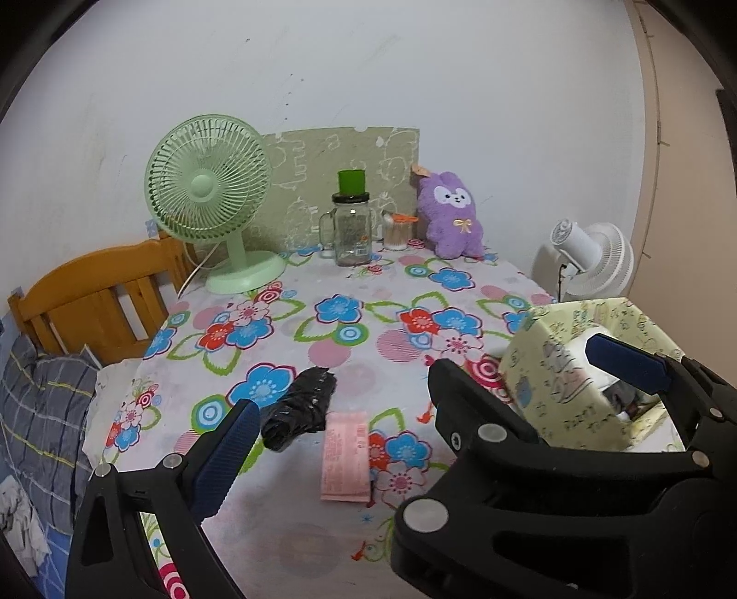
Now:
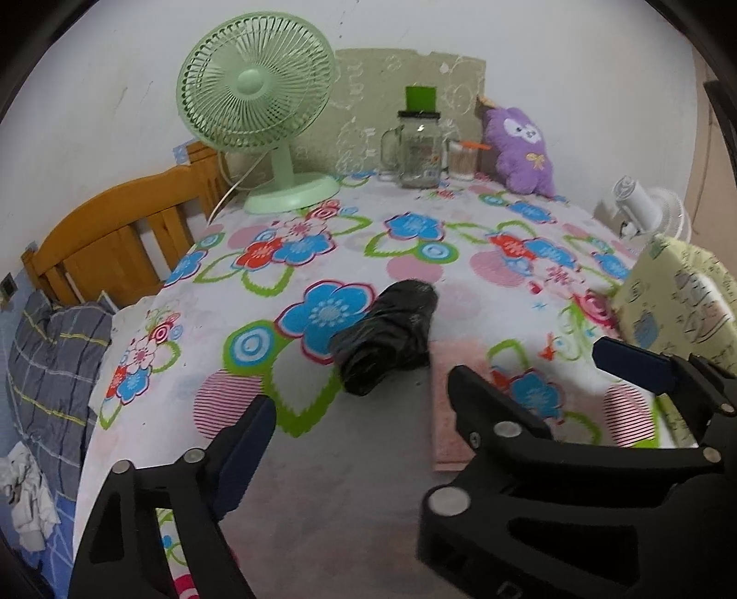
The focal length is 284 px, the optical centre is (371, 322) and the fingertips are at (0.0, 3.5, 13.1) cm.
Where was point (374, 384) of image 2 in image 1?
[287, 443]
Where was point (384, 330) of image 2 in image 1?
[283, 411]
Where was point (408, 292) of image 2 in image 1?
[311, 378]
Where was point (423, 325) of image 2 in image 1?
[320, 403]
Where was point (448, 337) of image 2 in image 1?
[343, 409]
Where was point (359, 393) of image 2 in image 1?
[275, 449]
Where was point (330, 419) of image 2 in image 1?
[258, 466]
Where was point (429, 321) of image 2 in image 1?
[327, 399]
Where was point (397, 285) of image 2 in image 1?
[306, 372]
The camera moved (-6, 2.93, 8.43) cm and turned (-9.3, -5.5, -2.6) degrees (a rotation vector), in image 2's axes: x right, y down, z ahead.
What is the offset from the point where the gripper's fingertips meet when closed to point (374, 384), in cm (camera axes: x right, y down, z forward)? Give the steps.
In image 1: (287, 443)
Lens distortion: too large to triangulate
Depth ≈ 15.2 cm
Right of the camera = (x − centre x) × depth / focal length = (374 − 371) × 15.2 / 284 = 0.2 cm
Down from the camera = (y − centre y) × depth / focal length = (384 − 322) × 15.2 / 284 = 3.3 cm
Offset = (right, down, depth) − fingertips = (0.2, 3.3, 15.2) − (0.0, 3.5, 13.1) = (0.2, -0.2, 2.1) cm
Between the fingers? no
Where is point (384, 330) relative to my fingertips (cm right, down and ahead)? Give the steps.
In image 1: (283, 411)
Lens distortion: too large to triangulate
Depth ≈ 14.8 cm
Right of the camera = (x − centre x) × depth / focal length = (384 − 371) × 14.8 / 284 = 0.7 cm
Down from the camera = (y − centre y) × depth / focal length = (330 − 322) × 14.8 / 284 = 0.4 cm
Offset = (right, down, depth) − fingertips = (0.7, 0.4, 14.8) − (0.0, 3.5, 13.1) = (0.7, -3.1, 1.7) cm
Between the fingers? no
